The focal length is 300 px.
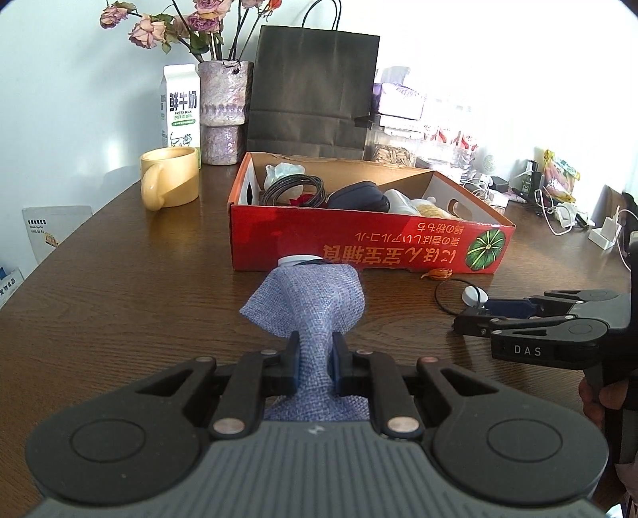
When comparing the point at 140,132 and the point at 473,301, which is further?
the point at 140,132

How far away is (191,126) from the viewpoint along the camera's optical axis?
527 mm

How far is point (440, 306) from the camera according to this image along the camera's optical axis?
0.278 meters

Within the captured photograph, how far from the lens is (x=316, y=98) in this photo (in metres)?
0.556

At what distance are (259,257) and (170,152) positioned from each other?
30.3cm

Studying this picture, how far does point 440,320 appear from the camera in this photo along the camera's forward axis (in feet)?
0.852

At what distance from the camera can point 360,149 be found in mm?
608

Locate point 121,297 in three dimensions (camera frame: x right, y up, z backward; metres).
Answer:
(-0.184, -0.029, -0.236)

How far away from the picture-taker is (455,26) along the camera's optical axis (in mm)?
522

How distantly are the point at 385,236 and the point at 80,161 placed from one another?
0.939 metres

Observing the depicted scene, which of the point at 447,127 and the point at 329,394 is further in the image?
the point at 447,127

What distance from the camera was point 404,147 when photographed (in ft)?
1.981

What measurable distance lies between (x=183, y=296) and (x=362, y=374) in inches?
8.17

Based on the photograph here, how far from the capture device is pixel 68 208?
2.428 ft

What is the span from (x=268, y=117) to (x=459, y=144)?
48.0 centimetres

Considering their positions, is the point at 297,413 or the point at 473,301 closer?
the point at 297,413

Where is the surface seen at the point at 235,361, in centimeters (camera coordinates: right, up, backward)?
(-5.9, -6.8, -20.1)
